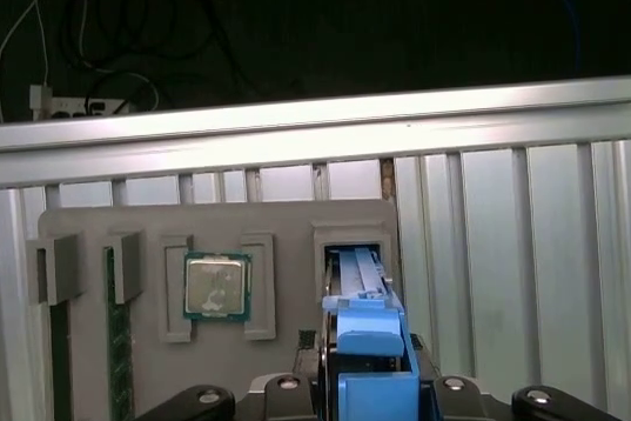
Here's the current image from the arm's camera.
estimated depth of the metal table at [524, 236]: 28.2 cm
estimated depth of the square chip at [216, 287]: 25.7 cm
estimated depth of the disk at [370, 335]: 12.9 cm
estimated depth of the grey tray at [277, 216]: 26.8 cm
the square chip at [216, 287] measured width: 3.6 cm
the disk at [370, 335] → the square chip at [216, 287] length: 15.0 cm
